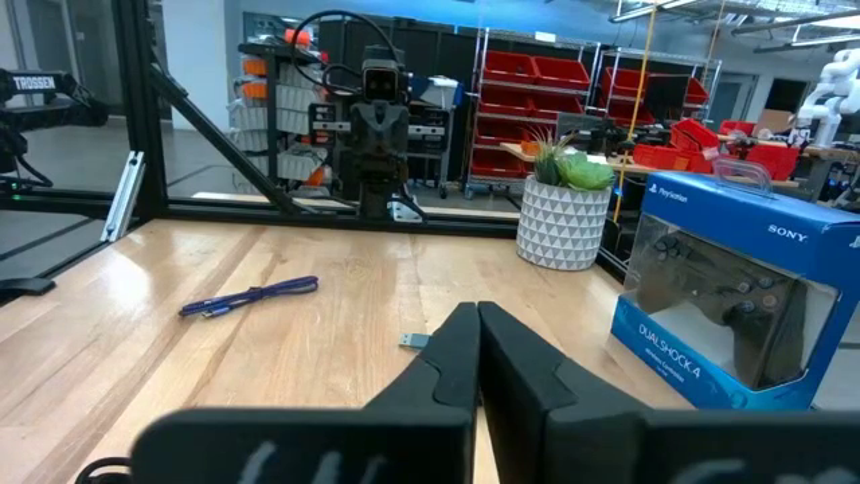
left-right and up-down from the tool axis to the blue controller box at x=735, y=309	23.7 cm right / 11.6 cm down
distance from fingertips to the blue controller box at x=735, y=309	33.9 cm
